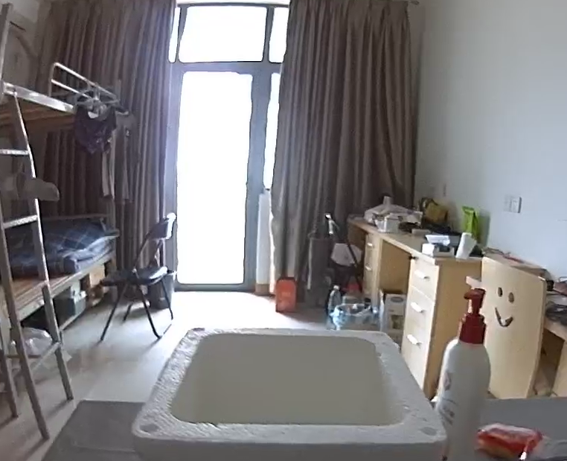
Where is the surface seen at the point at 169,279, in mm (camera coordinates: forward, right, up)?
(3347, -853, -338)

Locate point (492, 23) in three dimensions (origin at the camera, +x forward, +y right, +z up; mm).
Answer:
(2496, 1233, 1397)

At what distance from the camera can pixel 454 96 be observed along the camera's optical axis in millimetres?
3101

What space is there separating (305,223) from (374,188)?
665 mm

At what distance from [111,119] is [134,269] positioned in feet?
3.416

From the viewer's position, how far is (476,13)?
270.8 cm

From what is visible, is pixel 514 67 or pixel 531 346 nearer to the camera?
pixel 531 346

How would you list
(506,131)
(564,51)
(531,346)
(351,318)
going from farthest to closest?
(351,318), (506,131), (564,51), (531,346)

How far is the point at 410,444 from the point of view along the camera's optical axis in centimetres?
21.0

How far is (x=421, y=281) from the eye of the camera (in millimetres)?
2051

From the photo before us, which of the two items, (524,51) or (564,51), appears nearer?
(564,51)

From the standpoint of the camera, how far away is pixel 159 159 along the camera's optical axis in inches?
146.07

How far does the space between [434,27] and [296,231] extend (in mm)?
2128

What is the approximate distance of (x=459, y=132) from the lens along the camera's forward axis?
3000 millimetres

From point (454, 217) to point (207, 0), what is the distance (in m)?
2.827

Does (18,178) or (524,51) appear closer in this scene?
(18,178)

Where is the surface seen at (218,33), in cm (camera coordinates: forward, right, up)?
(384.4, -61.2, 180.0)

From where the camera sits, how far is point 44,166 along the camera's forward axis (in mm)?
3658

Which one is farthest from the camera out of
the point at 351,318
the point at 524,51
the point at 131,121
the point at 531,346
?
the point at 131,121

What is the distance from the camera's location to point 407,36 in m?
3.772

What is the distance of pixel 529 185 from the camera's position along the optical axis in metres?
2.105

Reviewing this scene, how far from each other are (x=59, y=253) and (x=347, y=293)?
2.021 m

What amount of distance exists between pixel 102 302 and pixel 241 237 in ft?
4.305
